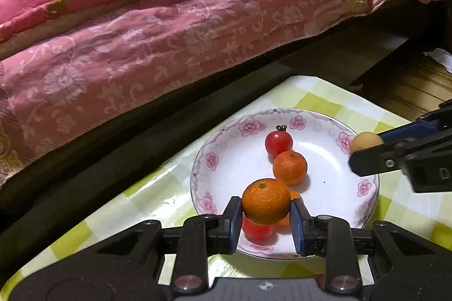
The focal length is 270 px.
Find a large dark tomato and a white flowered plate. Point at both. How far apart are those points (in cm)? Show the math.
Large dark tomato: pixel (278, 141), depth ≈ 28.3 cm
White flowered plate: pixel (232, 159), depth ≈ 29.4 cm
Difference across the image ≈ 5.4 cm
Depth difference = 29.4 - 28.3 = 1.1 cm
Straight-line distance = sqrt(difference across the image^2 + depth difference^2) = sqrt(5.4^2 + 1.1^2) = 5.5 cm
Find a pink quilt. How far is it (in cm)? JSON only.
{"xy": [62, 69], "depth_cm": 20.0}
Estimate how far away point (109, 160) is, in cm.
25.1
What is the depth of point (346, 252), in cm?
7.8
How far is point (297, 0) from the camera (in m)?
0.371
